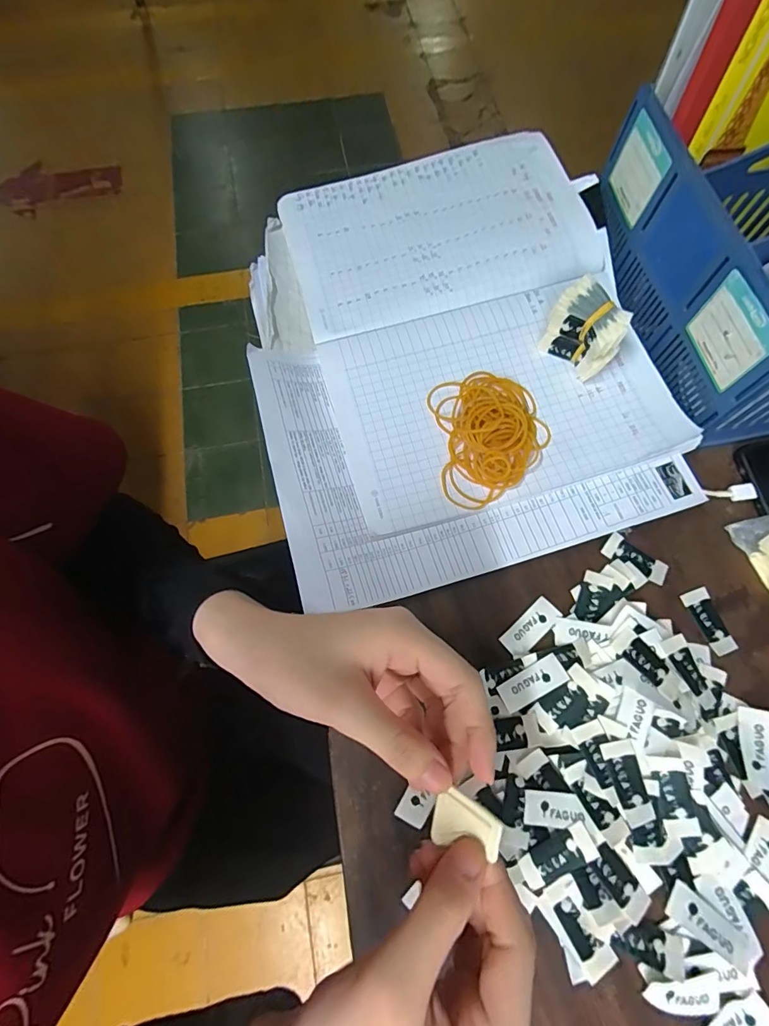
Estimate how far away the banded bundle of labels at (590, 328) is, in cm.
34.0
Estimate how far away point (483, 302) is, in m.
0.359
